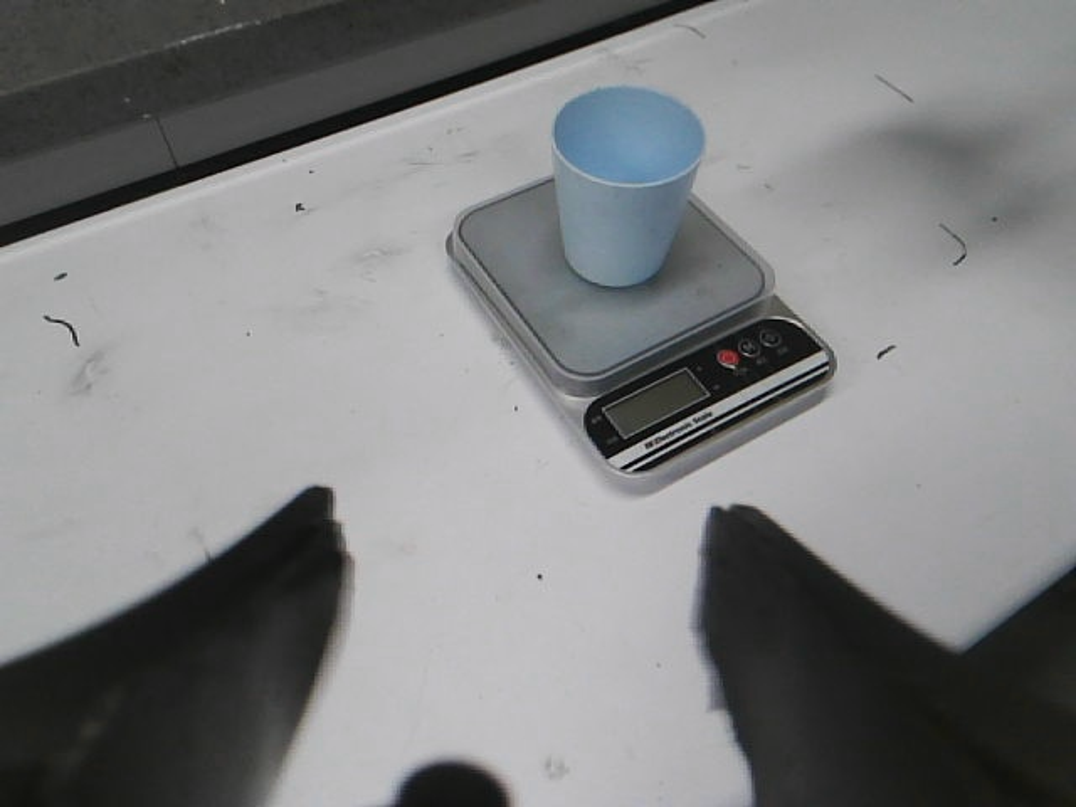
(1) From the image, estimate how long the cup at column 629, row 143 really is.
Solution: Around 101 mm, longest side.
